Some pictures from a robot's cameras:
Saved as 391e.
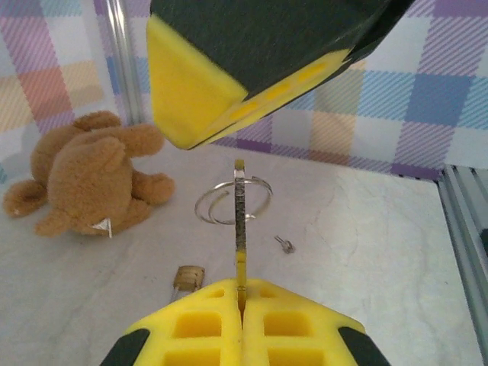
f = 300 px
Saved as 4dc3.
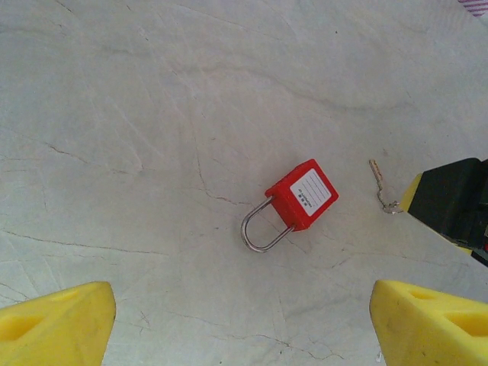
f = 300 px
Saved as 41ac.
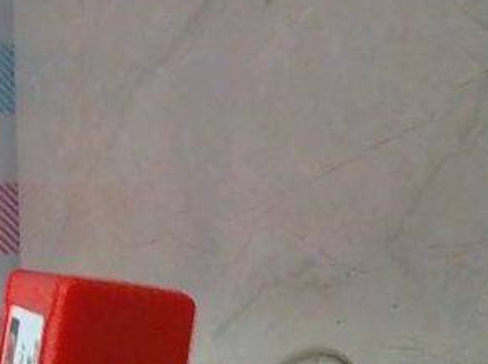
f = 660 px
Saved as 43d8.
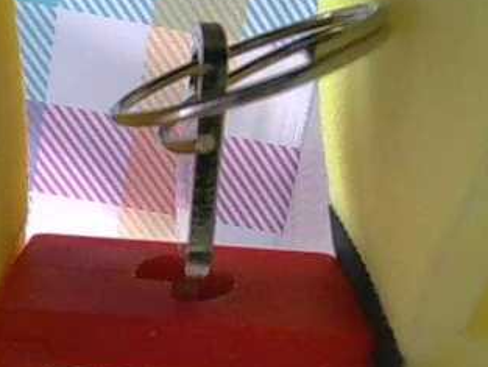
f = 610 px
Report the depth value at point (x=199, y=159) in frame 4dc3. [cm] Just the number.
21.8
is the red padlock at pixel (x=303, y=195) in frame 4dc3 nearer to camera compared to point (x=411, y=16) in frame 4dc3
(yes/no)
Yes
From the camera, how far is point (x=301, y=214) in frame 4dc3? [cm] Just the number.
21.9
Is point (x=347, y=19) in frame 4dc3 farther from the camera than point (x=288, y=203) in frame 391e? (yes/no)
No
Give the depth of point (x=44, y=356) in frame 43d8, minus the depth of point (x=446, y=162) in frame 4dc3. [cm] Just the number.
-29.3
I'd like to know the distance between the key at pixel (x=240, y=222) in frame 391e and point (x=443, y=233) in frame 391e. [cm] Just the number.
42.6
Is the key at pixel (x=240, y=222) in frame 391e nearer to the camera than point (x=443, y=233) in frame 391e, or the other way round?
key at pixel (x=240, y=222) in frame 391e
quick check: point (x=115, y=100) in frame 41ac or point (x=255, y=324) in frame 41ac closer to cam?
point (x=255, y=324) in frame 41ac
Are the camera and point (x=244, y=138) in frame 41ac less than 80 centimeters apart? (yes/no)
Yes
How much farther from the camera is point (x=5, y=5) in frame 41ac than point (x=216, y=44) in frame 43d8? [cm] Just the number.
75.7
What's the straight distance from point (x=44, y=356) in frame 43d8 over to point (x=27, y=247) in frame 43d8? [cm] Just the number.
1.7
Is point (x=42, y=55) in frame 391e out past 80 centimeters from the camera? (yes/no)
No
